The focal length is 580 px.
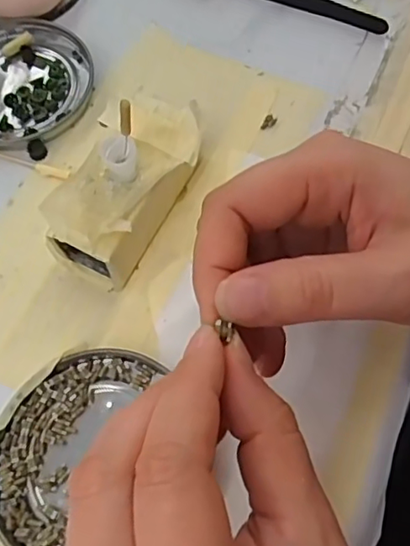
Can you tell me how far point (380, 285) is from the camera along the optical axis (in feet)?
0.560

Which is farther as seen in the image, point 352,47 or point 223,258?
point 352,47

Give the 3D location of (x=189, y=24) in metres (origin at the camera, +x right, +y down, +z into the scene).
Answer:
(-0.009, -0.140, 0.320)

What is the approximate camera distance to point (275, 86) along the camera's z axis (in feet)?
0.986

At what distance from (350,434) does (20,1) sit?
0.275 m

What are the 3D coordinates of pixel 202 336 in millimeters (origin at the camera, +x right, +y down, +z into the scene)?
(-1, 18, 172)

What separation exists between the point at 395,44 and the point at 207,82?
10.8cm

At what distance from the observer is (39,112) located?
301 millimetres

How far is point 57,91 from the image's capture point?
1.004ft

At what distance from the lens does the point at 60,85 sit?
308 millimetres

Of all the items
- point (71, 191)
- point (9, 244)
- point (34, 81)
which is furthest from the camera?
point (34, 81)

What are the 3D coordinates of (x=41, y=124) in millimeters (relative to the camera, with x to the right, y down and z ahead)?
(-82, -76, 298)

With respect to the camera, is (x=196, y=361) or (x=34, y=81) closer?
(x=196, y=361)

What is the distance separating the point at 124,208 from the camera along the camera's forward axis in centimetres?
24.3

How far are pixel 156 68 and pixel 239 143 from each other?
66mm

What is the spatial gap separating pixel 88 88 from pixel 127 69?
2.3 centimetres

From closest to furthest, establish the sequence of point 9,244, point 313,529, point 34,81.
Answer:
point 313,529 → point 9,244 → point 34,81

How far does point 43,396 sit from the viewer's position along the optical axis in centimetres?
24.6

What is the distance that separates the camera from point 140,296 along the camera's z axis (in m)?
0.264

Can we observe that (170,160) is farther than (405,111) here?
No

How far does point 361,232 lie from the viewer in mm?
186

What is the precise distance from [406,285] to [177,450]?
0.083 meters

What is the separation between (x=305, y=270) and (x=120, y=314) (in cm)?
11.3
